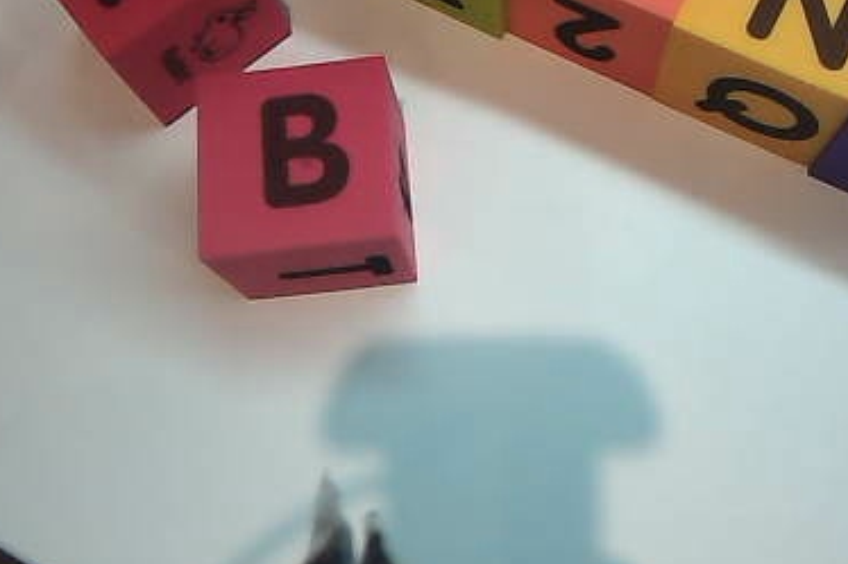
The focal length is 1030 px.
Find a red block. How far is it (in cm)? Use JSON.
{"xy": [304, 202], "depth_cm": 26.1}
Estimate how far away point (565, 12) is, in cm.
29.7
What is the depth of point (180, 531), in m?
0.284
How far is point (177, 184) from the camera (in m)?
0.319
